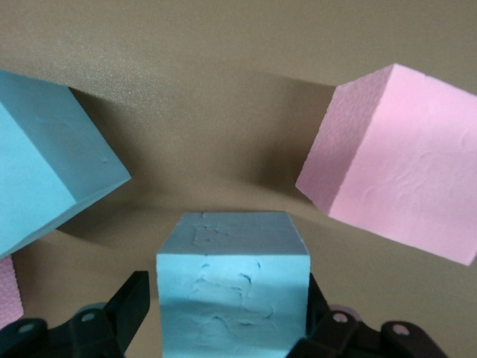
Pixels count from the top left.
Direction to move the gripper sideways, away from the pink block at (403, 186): left.
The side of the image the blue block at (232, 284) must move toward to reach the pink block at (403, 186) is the right.
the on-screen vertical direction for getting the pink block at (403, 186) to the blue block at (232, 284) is down
